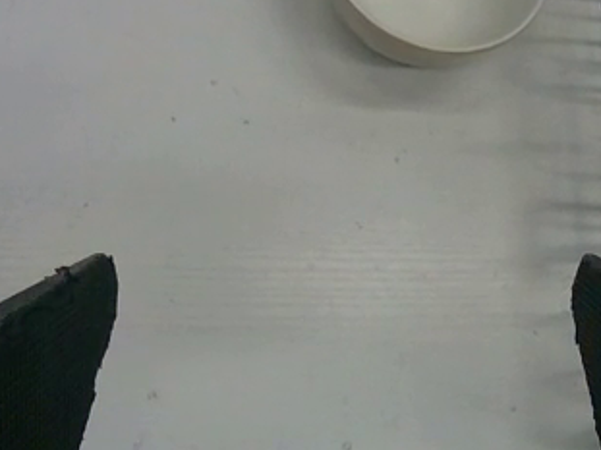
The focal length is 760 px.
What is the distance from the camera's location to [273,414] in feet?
1.161

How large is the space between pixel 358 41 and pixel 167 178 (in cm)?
12.5

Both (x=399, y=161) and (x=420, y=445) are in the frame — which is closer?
(x=420, y=445)

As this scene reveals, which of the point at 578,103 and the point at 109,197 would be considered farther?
the point at 578,103

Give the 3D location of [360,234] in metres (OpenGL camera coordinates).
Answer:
(0.031, -0.004, -0.377)

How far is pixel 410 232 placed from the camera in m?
0.381

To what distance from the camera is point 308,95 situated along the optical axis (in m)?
0.389

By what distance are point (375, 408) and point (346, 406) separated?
0.046ft

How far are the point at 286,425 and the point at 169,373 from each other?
59 mm

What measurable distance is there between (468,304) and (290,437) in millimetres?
108

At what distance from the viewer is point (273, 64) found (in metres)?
0.390

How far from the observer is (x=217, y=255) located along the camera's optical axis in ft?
1.199

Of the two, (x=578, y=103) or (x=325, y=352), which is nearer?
(x=325, y=352)

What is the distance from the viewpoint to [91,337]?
0.469 feet

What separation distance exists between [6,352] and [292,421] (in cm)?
25.6

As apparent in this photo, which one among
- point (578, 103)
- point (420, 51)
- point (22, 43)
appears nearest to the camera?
point (420, 51)

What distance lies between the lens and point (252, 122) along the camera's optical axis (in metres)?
0.382

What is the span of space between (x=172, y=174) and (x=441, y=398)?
0.169 meters

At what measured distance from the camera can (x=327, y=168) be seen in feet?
1.254

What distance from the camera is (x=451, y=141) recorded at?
0.395 metres

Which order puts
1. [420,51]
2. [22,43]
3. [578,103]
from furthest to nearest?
[578,103], [22,43], [420,51]

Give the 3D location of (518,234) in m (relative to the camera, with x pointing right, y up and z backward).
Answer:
(0.115, -0.005, -0.389)

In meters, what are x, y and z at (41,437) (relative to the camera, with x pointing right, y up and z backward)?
(-0.040, -0.033, -0.124)
